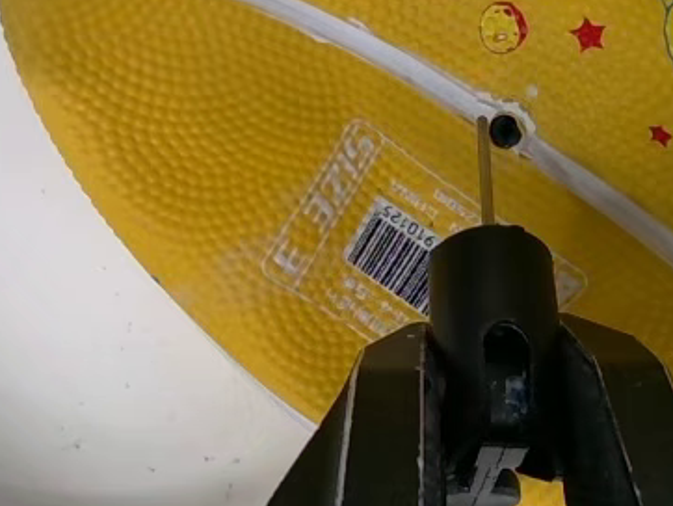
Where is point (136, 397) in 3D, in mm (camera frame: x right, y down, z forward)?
(-54, 40, 206)

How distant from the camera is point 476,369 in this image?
0.086 metres

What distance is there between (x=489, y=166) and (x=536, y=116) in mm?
11

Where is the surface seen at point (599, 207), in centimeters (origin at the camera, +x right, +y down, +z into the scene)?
(4.3, -0.8, 11.7)

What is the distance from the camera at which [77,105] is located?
130mm

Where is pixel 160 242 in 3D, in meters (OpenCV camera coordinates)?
(-0.030, -0.002, 0.133)

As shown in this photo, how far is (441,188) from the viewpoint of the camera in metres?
0.126

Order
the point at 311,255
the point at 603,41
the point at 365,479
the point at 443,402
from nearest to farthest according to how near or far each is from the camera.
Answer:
the point at 365,479 < the point at 443,402 < the point at 603,41 < the point at 311,255

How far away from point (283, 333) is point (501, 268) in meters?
0.050

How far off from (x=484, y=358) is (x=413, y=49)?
0.192 ft

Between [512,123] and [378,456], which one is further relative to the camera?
[512,123]

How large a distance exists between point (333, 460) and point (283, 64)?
0.254 ft

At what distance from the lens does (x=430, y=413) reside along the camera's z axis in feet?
0.255

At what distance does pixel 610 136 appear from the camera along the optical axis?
0.112 meters

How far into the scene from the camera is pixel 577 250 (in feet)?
0.388

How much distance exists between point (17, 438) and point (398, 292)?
13.6 cm

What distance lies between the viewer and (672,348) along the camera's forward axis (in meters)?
0.108

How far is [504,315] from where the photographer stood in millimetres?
87

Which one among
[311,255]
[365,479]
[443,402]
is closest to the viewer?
[365,479]

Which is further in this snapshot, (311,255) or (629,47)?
(311,255)

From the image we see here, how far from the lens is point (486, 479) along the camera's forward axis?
3.65 inches
